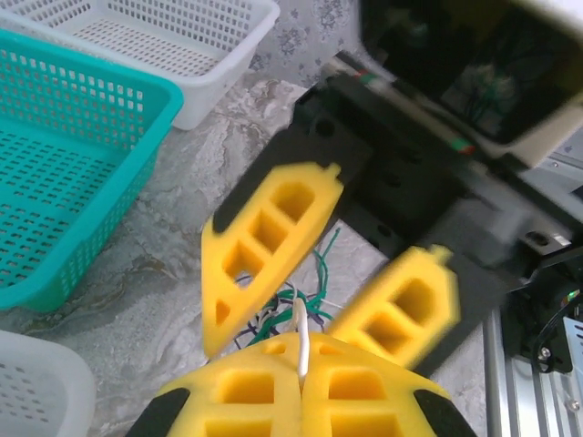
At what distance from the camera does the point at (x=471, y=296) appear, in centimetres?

around 9.4 cm

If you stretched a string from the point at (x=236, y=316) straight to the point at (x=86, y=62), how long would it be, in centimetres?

around 37.5 cm

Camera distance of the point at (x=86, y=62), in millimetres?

around 360 mm

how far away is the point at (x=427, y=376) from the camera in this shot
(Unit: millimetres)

around 94 mm

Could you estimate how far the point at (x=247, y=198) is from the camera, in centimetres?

around 10.5 cm

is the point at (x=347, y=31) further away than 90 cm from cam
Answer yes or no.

no

